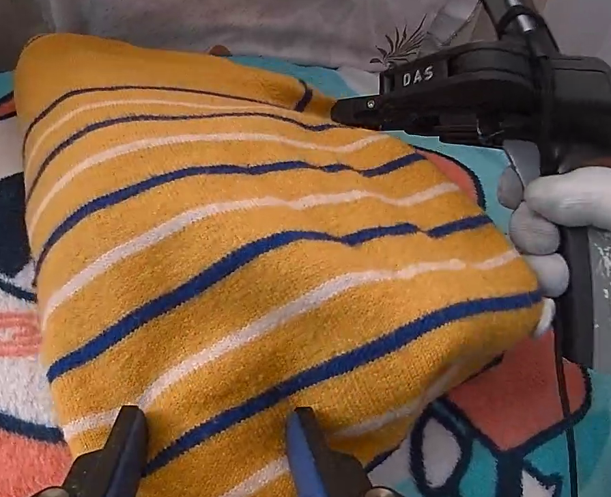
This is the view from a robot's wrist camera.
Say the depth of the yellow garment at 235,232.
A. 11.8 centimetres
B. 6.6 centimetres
A.
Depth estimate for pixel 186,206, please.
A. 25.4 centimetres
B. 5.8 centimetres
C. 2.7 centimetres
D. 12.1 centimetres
D.
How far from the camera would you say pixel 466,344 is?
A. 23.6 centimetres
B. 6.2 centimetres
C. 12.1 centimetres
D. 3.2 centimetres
C.
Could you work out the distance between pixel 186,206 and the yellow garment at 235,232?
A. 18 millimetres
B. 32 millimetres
A.
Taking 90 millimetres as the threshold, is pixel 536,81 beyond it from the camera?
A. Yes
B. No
A.
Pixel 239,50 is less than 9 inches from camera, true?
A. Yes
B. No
B.
